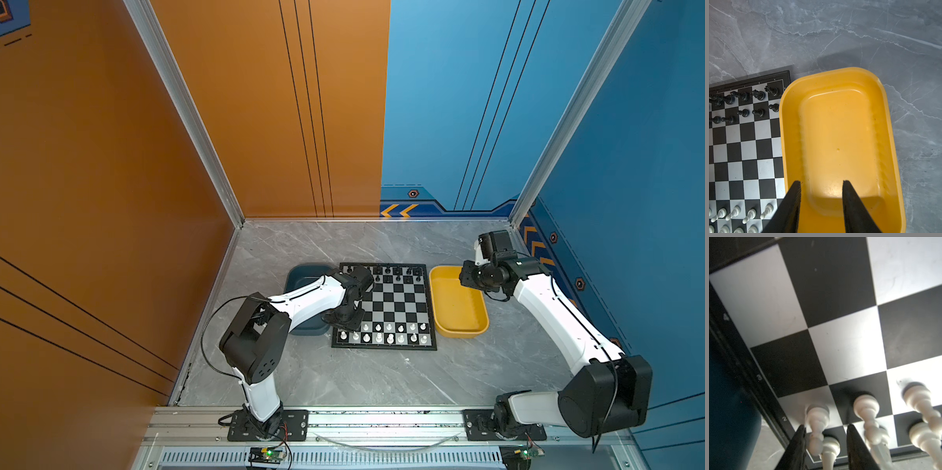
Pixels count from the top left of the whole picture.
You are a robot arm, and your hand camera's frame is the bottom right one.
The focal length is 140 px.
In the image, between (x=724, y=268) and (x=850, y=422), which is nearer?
(x=724, y=268)

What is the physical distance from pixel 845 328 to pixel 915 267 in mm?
39

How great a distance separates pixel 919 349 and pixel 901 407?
0.131 ft

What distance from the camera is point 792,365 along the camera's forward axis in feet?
0.269

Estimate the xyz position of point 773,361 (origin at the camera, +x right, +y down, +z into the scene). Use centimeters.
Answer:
(-3.0, 0.4, 8.1)

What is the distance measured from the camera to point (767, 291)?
0.217ft

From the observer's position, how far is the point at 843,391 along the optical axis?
88 mm

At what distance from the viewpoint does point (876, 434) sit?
7.2 cm

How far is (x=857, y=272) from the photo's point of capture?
62mm

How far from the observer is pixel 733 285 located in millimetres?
66

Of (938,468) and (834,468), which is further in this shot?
(834,468)

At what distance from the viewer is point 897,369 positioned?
0.265ft

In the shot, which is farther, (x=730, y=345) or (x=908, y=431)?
(x=908, y=431)

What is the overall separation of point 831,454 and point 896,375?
0.230ft

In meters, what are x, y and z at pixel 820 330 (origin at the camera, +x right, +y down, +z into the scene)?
(-0.003, -0.011, 0.073)

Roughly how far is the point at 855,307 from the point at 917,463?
0.182m

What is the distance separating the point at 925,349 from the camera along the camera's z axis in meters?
0.075
